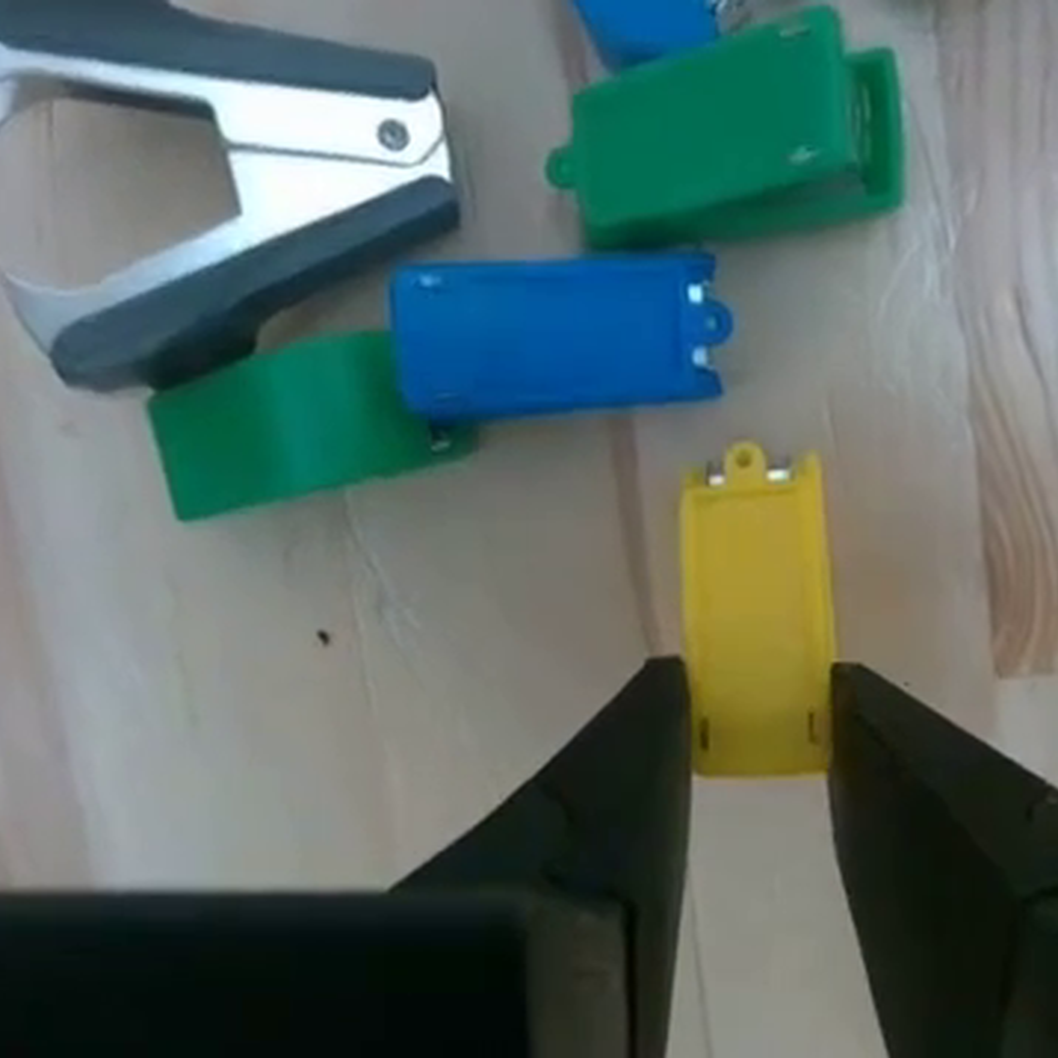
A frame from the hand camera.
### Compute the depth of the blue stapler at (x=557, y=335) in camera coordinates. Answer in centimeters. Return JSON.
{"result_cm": 10.9}

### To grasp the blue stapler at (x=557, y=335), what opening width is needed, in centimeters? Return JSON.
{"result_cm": 1.7}

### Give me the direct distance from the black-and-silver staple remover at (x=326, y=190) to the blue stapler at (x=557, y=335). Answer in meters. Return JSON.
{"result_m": 0.036}

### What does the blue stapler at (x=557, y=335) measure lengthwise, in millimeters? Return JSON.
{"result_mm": 39}

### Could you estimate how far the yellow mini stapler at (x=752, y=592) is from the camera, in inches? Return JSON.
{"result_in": 4.4}

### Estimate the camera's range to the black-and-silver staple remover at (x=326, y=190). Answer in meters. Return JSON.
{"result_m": 0.117}

